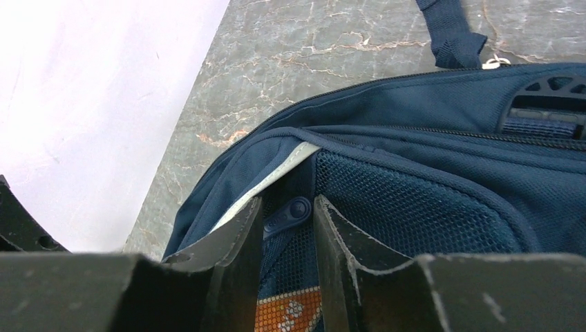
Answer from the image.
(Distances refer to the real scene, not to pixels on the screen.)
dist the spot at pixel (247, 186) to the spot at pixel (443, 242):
0.100 meters.
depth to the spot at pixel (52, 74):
0.444 meters.
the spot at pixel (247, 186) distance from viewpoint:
0.165 meters.
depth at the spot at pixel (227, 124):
0.391 meters.
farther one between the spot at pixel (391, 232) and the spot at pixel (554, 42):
The spot at pixel (554, 42).
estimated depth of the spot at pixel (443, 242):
0.130 meters.
